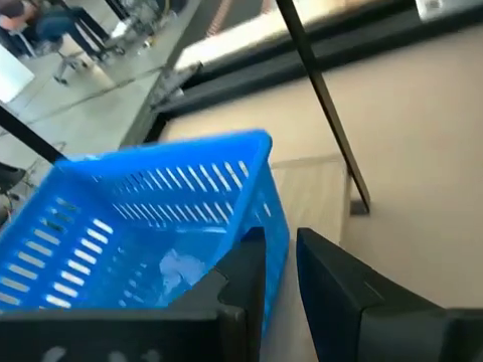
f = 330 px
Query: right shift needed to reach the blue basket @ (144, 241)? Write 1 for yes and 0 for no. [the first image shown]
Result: 0
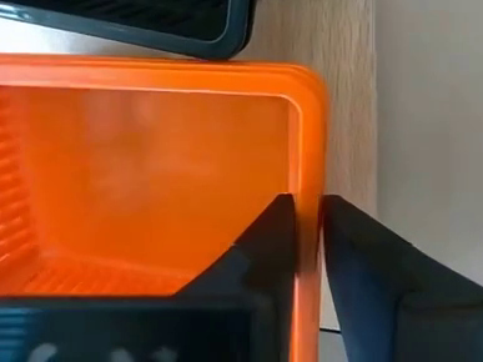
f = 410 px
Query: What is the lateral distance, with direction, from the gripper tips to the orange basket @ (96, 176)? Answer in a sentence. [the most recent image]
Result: The lateral move that lines the hand up with the orange basket @ (96, 176) is 8.6 centimeters left.
